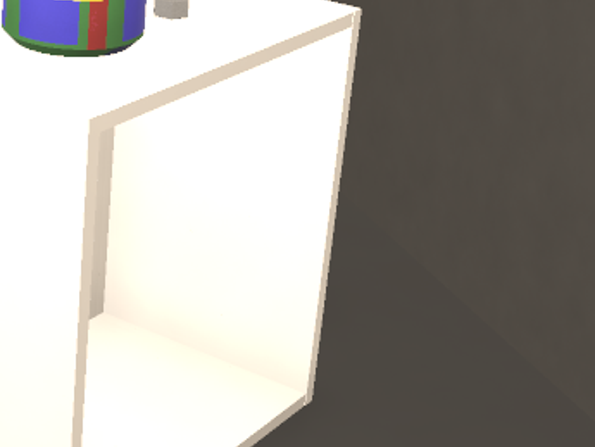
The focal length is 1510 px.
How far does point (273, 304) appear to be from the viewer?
39.17 inches

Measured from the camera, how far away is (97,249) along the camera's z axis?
104.4 centimetres

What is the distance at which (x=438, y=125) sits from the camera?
1.79m

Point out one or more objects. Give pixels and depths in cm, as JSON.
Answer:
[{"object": "nut", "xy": [171, 6], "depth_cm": 84.7}]

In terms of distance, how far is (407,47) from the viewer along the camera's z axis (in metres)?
1.84

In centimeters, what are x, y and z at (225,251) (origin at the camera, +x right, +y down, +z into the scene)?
(-4.8, 1.8, 100.2)

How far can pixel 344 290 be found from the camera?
117.1 centimetres

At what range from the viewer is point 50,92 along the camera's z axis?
2.365 feet

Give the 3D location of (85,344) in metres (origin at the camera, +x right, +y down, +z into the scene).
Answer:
(-0.105, 0.060, 0.746)

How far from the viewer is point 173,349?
1037 millimetres

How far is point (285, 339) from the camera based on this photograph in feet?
3.27
